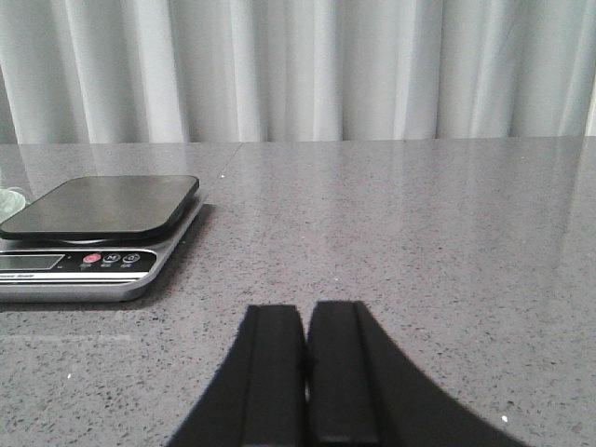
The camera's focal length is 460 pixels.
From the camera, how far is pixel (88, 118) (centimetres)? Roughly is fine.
80 cm.
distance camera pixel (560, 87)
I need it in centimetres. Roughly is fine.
75 cm.
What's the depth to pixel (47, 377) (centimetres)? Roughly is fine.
26 cm.
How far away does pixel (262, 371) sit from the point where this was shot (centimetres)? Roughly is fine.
8 cm.
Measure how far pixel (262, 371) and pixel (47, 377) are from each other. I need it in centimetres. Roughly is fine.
23 cm.
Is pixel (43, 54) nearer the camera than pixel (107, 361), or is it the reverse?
Pixel (107, 361).
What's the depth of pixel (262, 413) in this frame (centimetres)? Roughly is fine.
7 cm.
